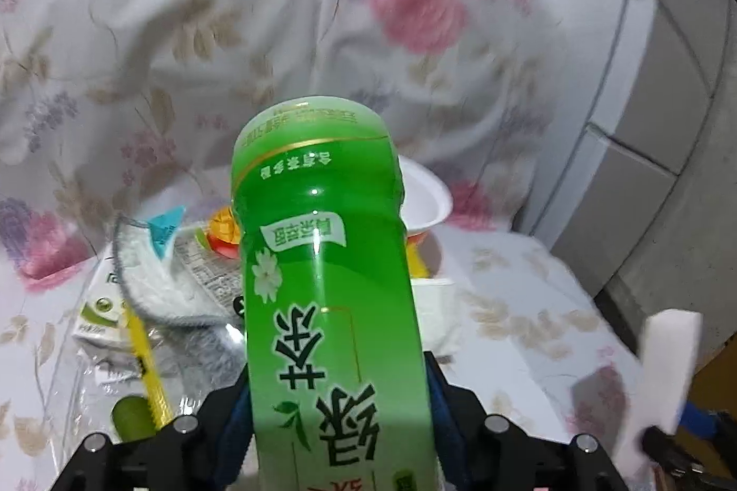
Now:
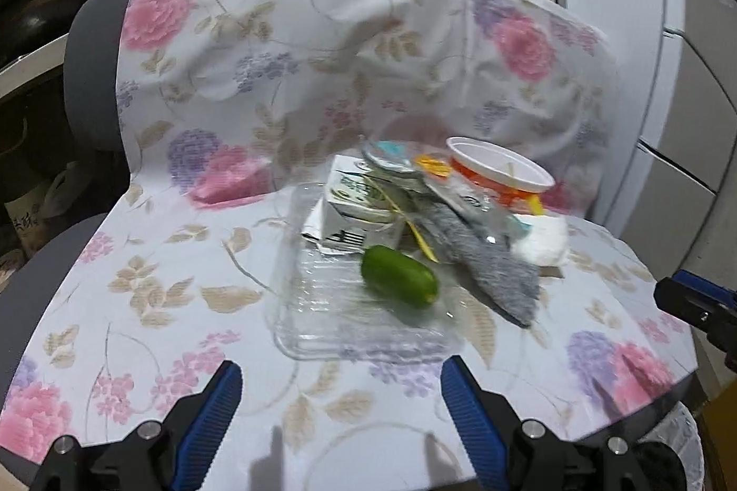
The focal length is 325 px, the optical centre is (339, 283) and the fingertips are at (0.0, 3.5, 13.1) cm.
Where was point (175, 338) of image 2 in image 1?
[2, 479]
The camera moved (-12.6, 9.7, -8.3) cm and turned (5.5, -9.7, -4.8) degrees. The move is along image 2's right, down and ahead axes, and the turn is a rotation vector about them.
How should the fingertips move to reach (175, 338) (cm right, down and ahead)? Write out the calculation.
Same point in image 1: (2, 479)
Lens distortion: too large to triangulate
Depth ~ 21.2 cm
Right of the camera ~ -12.0 cm
Down from the camera ~ 4.0 cm
From the fingertips = (right, down, depth) - fingertips = (-12.0, 4.0, 21.2) - (0.0, 3.5, 13.1) = (-12.0, 0.5, 8.1) cm
Would closing now pinch that exact spot? no
